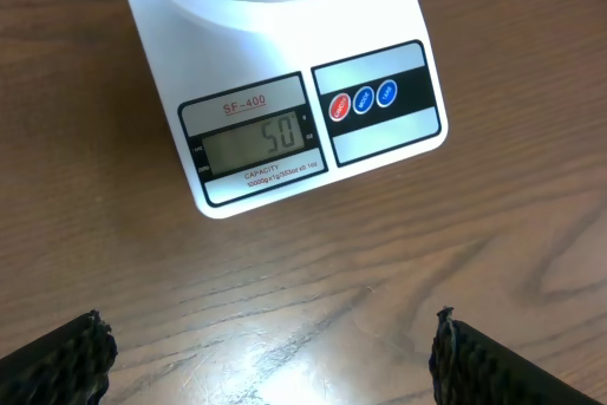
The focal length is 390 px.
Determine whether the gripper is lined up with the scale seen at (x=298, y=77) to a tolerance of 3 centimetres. nope
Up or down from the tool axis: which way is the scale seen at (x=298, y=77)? Shift up.
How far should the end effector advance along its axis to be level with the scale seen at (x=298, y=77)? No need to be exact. 14 centimetres ahead.
